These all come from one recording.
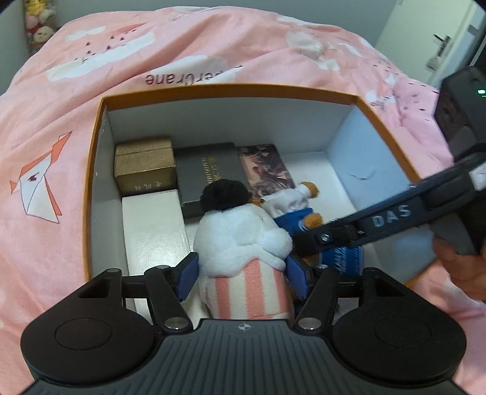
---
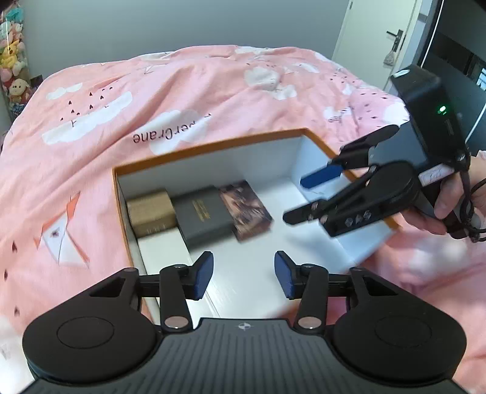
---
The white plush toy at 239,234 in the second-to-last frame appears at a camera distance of 13.6 centimeters.
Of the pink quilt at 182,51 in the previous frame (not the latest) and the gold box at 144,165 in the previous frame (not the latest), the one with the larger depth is the pink quilt.
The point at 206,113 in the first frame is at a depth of 21.0 centimeters.
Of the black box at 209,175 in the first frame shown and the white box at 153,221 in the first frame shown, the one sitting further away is the black box.
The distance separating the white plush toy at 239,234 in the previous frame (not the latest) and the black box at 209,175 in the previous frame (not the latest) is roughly 11.1 centimeters.
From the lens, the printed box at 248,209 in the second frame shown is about 33.5 centimeters away.
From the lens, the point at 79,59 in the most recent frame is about 115.2 centimeters away.
